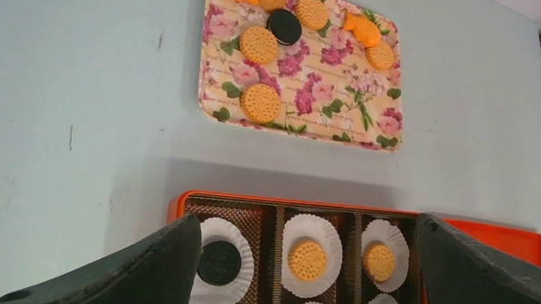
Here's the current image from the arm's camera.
In this image, the closer of the white paper cup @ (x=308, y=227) and the black packed cookie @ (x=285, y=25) to the gripper's fingertips is the white paper cup.
Increasing the gripper's distance from the flowered tray @ (x=341, y=108) requires a lateral move to the left.
For the flowered tray @ (x=341, y=108) versus the black packed cookie in the camera frame, the vertical direction is down.
